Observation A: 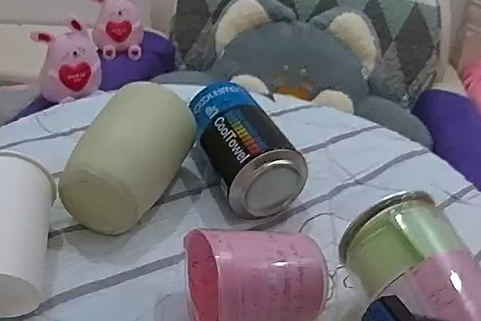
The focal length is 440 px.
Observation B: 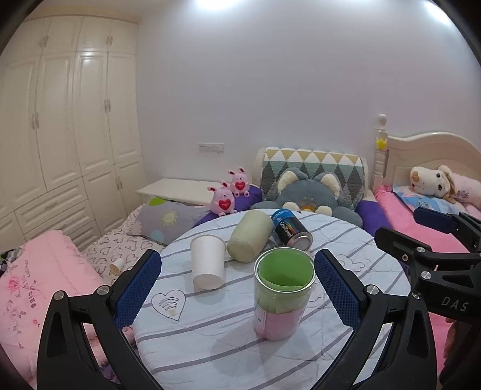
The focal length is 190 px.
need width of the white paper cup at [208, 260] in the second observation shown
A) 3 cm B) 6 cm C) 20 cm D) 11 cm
B

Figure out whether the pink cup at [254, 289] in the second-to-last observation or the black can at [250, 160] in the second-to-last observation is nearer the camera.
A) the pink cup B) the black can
A

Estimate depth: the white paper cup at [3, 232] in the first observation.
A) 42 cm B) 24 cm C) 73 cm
B

